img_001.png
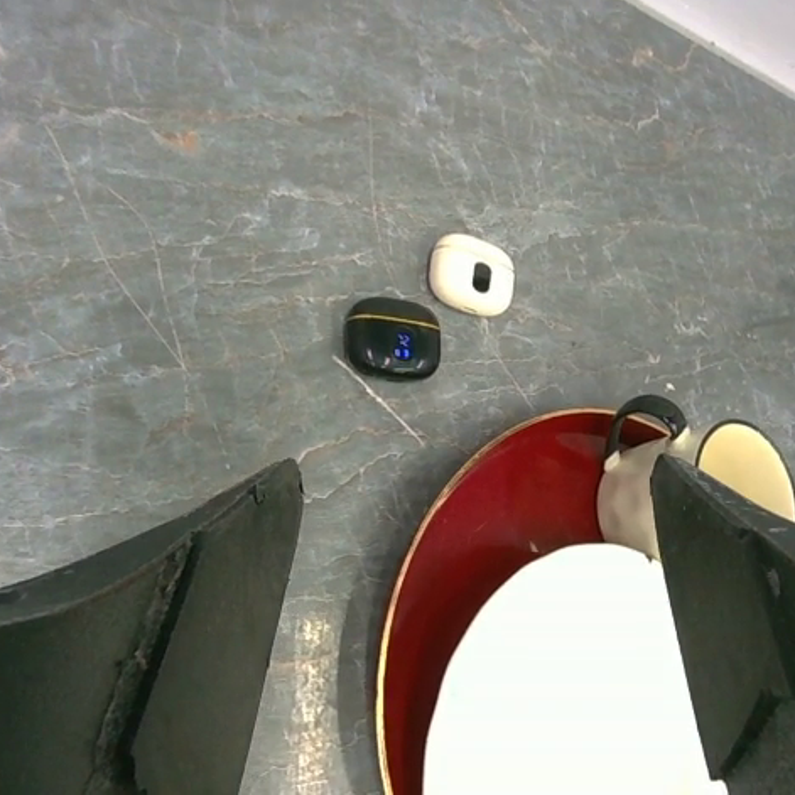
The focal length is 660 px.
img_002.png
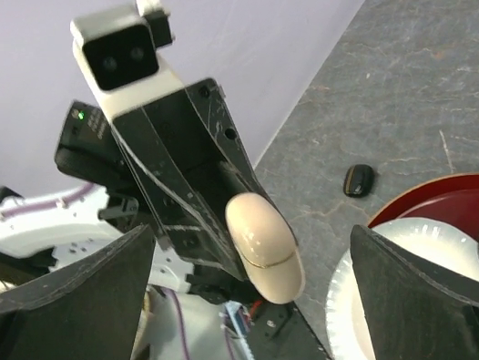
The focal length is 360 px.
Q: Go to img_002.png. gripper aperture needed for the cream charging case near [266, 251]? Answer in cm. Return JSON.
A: {"estimate_cm": 2.5}
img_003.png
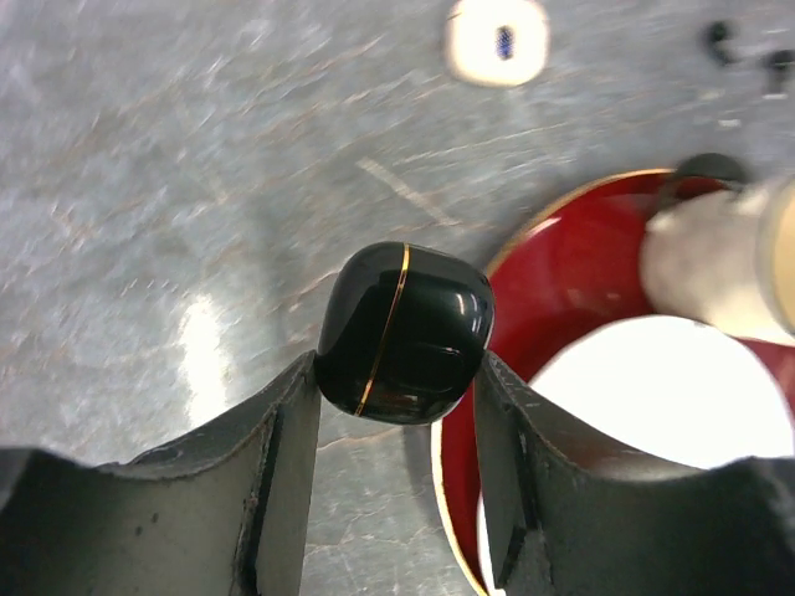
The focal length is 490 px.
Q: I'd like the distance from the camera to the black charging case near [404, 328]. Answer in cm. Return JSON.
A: {"estimate_cm": 12.4}
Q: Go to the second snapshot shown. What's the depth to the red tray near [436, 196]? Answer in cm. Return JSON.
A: {"estimate_cm": 44.3}
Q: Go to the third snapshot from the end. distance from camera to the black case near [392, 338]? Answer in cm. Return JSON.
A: {"estimate_cm": 34.7}
